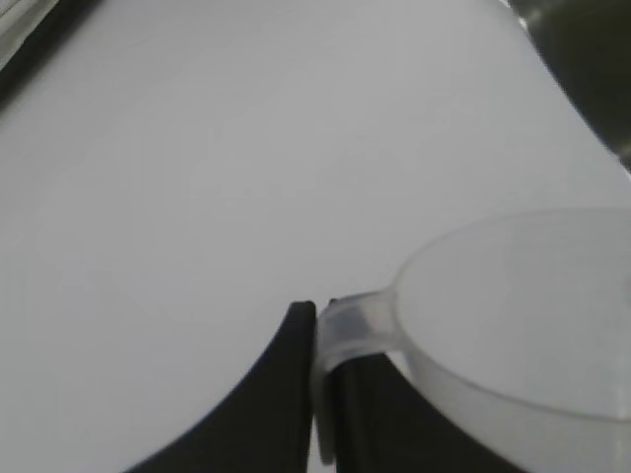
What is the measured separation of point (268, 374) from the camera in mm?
87

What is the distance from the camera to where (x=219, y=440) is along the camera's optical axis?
67mm

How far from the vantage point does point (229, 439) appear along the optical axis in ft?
0.222

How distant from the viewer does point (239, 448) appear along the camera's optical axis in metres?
0.065

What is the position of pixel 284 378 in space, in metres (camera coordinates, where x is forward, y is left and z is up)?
(0.085, 0.006, -0.026)

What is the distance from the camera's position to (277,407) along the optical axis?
77 millimetres

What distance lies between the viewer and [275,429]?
0.071 metres

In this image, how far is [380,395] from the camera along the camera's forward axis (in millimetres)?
81

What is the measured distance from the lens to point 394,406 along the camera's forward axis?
0.078m

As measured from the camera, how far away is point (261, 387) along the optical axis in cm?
8.3
